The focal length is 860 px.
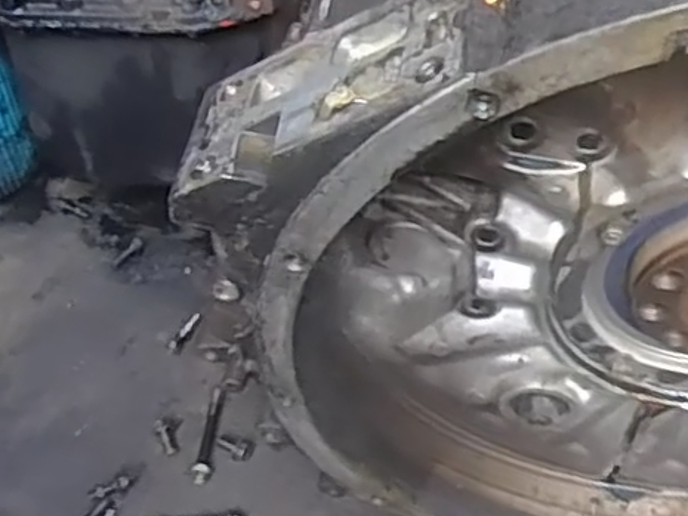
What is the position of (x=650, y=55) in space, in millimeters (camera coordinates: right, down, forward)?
(107, -71, 294)

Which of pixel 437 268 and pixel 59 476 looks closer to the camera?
pixel 437 268

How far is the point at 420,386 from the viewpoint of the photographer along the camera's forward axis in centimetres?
64.9

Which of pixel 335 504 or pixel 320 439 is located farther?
pixel 335 504

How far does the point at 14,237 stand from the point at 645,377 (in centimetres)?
75.5

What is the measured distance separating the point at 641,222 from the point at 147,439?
0.57 meters

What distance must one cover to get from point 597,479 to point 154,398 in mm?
456

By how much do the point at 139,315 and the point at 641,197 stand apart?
26.12 inches

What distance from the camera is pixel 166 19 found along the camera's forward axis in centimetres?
82.7

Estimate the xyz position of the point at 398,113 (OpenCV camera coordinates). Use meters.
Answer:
(0.022, -0.057, 0.335)

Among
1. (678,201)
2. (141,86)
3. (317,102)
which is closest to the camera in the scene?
(317,102)

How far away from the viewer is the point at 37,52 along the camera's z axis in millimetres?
883

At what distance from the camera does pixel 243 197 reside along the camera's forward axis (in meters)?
0.39

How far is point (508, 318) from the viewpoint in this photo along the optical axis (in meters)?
0.55

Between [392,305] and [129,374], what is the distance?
43.3 centimetres

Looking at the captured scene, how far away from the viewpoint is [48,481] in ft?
2.84

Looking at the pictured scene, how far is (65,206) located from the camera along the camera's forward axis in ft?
3.47

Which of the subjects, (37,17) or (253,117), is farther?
(37,17)

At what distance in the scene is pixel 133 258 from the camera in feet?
3.37

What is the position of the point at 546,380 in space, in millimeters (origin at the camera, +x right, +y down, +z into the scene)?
(138, 83, 594)

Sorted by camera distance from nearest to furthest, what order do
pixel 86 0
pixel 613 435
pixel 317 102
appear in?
pixel 317 102
pixel 613 435
pixel 86 0

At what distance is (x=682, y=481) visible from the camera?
687mm

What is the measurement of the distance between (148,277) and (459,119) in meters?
0.74
